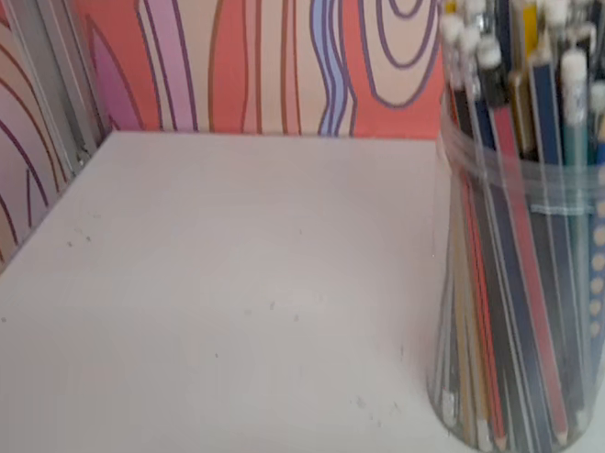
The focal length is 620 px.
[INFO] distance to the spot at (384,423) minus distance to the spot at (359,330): -50 mm
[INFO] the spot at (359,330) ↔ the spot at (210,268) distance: 108 mm
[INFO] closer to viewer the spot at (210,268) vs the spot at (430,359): The spot at (430,359)
